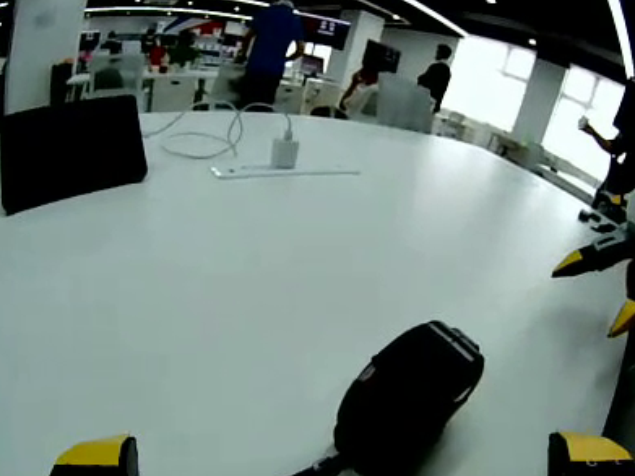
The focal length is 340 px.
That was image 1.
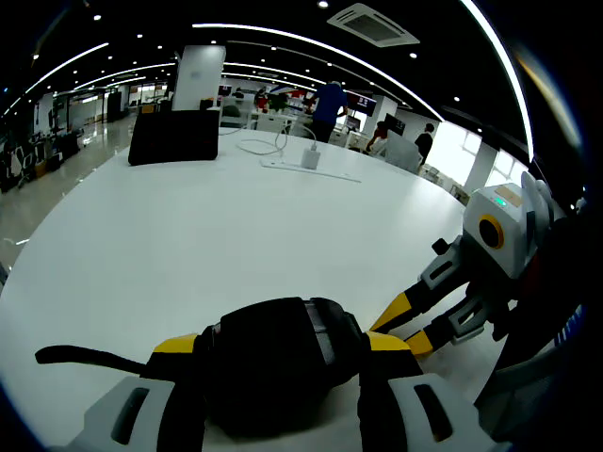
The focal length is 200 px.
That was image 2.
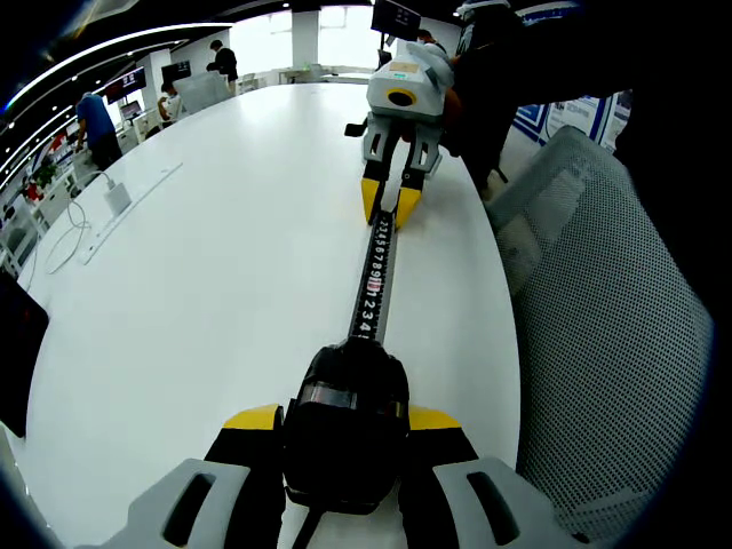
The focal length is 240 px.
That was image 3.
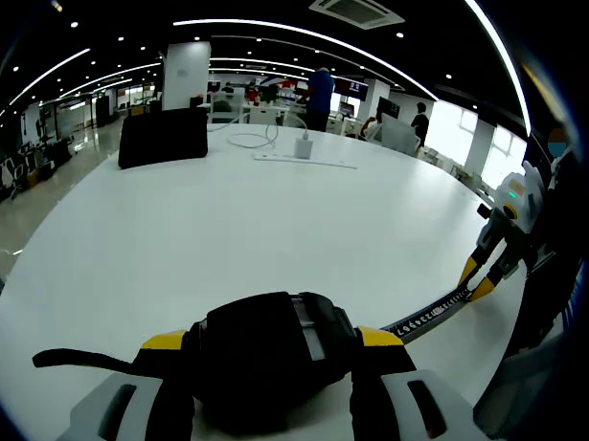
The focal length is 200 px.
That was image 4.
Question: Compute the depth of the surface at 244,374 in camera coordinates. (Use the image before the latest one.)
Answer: 0.160 meters

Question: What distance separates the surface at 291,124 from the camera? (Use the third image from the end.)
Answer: 2.873 meters

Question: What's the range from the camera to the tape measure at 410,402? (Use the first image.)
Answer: 0.143 meters

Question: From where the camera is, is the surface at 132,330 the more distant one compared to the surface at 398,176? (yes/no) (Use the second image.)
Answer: no

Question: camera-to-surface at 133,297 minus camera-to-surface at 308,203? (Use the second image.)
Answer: -0.217 meters

